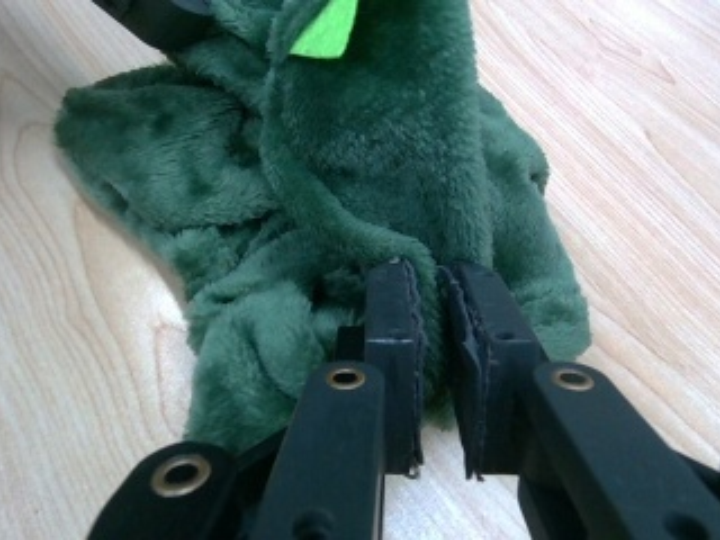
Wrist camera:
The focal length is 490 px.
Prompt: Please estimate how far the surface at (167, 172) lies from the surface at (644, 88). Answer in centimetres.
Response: 23.8 centimetres

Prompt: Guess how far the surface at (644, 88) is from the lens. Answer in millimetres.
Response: 247 millimetres

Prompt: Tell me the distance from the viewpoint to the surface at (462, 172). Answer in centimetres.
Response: 9.5 centimetres

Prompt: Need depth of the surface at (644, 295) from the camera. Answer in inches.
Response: 7.1 inches

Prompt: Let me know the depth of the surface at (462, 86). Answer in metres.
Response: 0.094 metres

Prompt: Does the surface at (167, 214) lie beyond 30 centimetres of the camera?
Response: no

